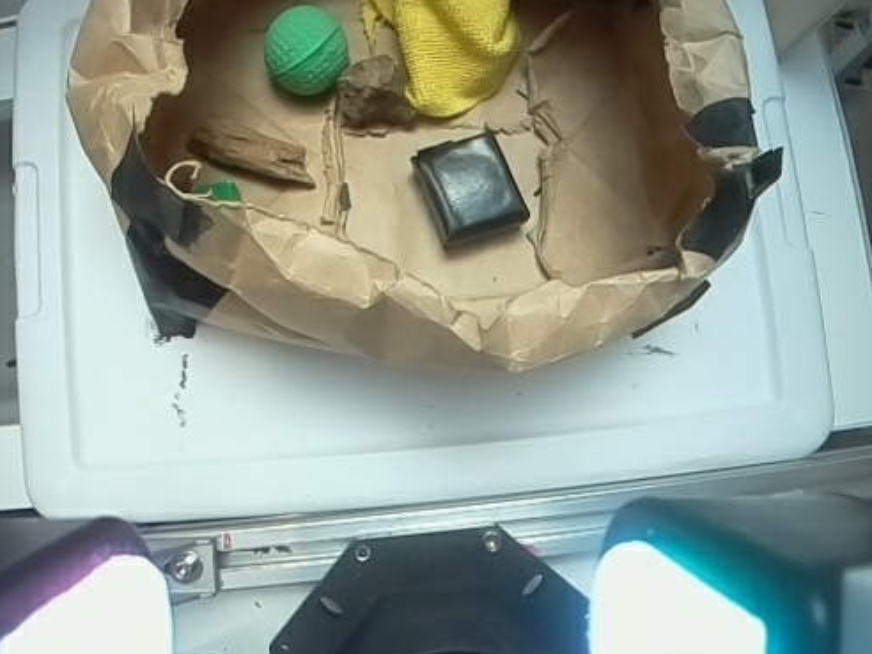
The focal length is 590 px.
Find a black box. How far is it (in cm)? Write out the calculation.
Location: (472, 186)
Endpoints: (452, 143), (488, 235)
Span in the image = sqrt((488 - 452)**2 + (235 - 143)**2) = 99 px
Actual span ~ 4.6 cm
Depth = focal length * actual span / span in the image = 590 * 4.6 / 99 = 27.4 cm
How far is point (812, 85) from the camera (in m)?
0.282
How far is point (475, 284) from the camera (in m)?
0.281
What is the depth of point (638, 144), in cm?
27.6
